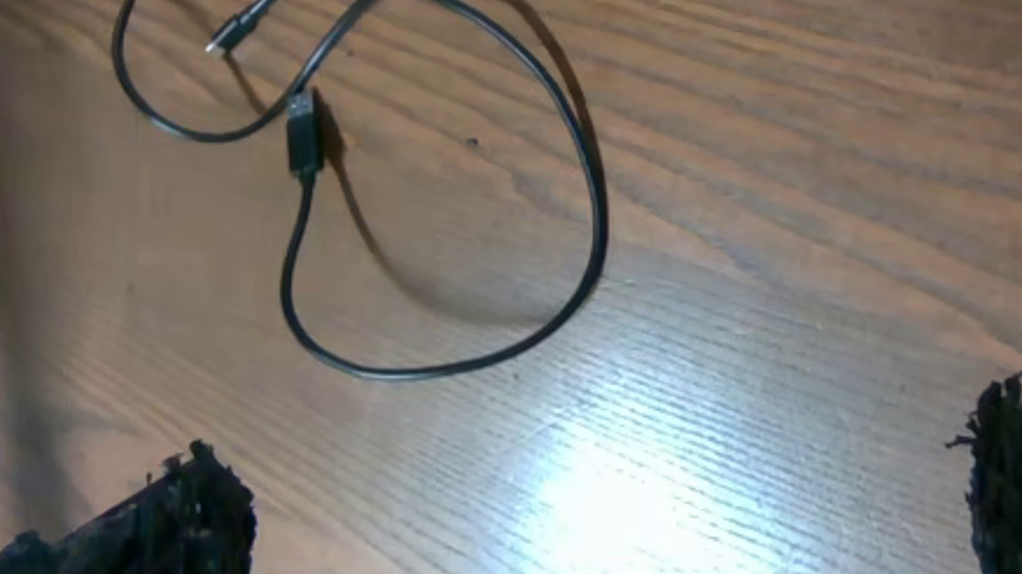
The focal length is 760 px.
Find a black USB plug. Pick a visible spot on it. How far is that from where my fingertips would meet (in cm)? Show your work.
Where the fingertips would meet: pixel (576, 503), depth ~ 9.5 cm
Black USB plug: pixel (302, 108), depth ~ 34.3 cm
Forward = object depth - fingertip depth = 34.3 - 9.5 = 24.8 cm
Right of the fingertips ~ -12.5 cm
Down from the fingertips ~ -8.8 cm
Distance = sqrt(forward**2 + right**2 + down**2) = sqrt(24.8**2 + (-12.5)**2 + (-8.8)**2) = 29.1 cm
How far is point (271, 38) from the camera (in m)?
0.354
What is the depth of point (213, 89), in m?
0.370
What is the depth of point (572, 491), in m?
0.307
